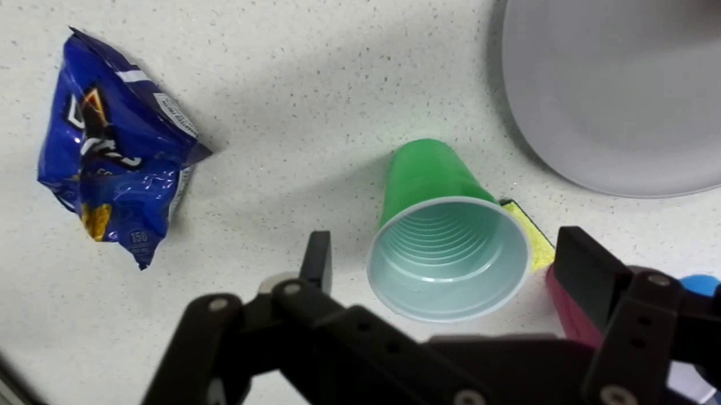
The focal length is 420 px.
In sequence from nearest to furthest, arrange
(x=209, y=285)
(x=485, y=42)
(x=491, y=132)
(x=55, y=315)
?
1. (x=485, y=42)
2. (x=491, y=132)
3. (x=209, y=285)
4. (x=55, y=315)

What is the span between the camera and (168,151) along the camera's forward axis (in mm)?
278

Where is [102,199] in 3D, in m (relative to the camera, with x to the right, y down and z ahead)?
(-0.180, -0.002, 0.295)

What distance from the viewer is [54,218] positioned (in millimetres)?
367

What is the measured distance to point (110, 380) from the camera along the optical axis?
1.589 ft

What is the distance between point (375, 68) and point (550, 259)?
8.49 inches

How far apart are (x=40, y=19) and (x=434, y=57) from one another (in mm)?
267

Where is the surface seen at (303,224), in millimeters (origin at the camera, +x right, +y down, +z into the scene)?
(-49, 19, 365)

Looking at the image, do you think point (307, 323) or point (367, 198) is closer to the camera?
point (307, 323)

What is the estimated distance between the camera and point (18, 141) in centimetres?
33.0

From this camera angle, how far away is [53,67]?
0.30m

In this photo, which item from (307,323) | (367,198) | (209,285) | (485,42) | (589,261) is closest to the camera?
(307,323)

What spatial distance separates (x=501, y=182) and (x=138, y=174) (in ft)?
0.91

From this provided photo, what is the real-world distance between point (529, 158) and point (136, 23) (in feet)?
0.98

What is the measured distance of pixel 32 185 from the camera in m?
0.35

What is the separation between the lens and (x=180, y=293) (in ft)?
1.35

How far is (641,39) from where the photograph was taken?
0.28 meters

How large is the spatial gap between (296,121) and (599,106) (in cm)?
22.2

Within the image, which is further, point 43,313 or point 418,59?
point 43,313

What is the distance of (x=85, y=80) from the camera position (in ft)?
0.85

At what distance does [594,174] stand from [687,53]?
0.325 feet

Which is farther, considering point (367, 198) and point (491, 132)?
point (367, 198)

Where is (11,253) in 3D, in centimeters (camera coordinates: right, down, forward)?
(-32.1, 4.7, 38.9)
